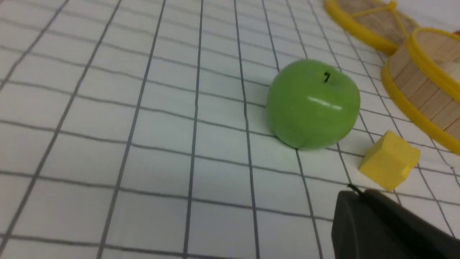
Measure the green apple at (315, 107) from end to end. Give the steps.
Actual span ≈ 7.5 cm
Edges: (269, 89), (354, 123)
Span in pixels = sqrt((354 - 269)^2 + (123 - 89)^2) = 92 px
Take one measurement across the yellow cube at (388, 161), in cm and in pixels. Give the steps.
Actual span ≈ 4.6 cm
Edges: (375, 181), (404, 140)
Span in pixels = sqrt((404 - 375)^2 + (181 - 140)^2) = 50 px
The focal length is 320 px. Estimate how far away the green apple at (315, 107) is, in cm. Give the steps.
Depth = focal length * actual span / span in pixels = 320 * 7.5 / 92 = 26.1 cm
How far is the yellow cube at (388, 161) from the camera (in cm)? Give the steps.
Depth = focal length * actual span / span in pixels = 320 * 4.6 / 50 = 29.4 cm
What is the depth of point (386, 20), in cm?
55.9
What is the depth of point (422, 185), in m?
0.32
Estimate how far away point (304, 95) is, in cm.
25.4
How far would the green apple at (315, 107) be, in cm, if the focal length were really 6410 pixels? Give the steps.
Depth = focal length * actual span / span in pixels = 6410 * 7.5 / 92 = 522.6 cm
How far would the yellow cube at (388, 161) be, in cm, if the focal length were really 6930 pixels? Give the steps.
Depth = focal length * actual span / span in pixels = 6930 * 4.6 / 50 = 637.6 cm
